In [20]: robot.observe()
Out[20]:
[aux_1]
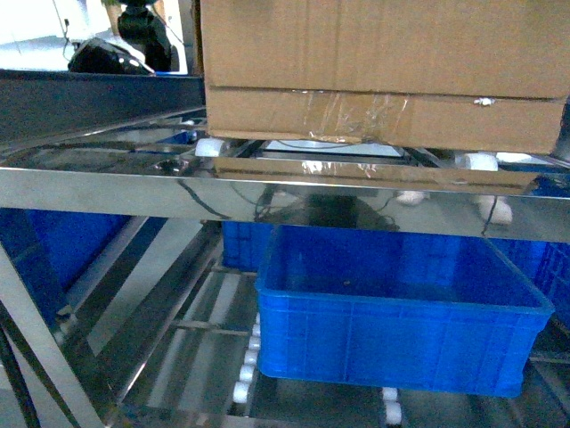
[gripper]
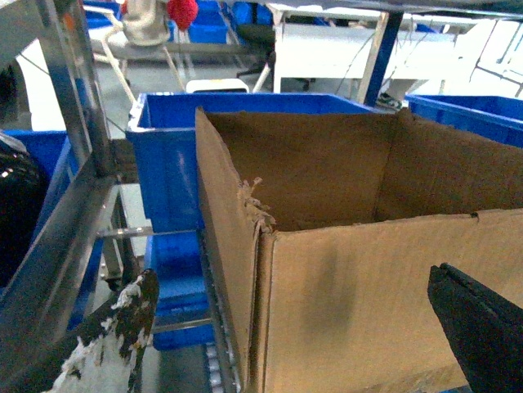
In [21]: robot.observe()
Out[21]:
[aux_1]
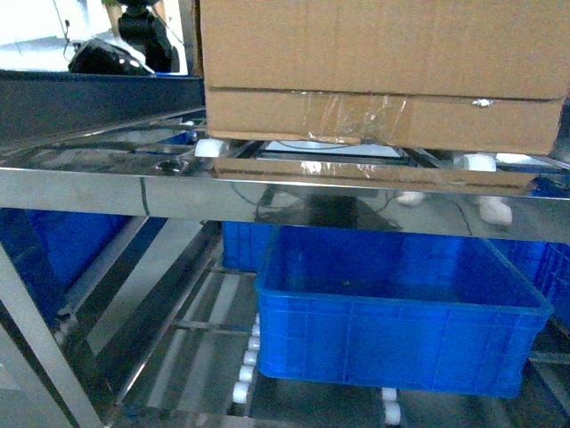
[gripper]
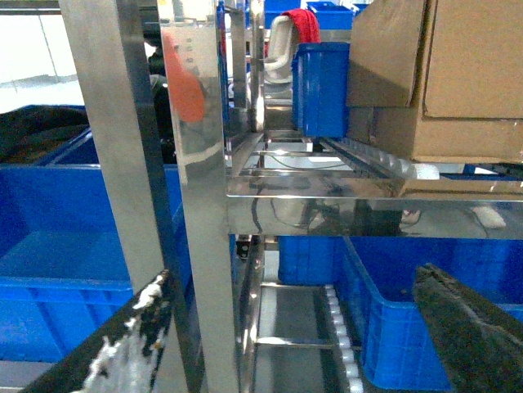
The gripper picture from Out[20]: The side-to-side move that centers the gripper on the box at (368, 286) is 51 millimetres right.
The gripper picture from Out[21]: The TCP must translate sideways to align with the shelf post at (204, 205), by 60 millimetres left.
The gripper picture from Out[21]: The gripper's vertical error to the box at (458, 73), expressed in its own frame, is 19 millimetres up.
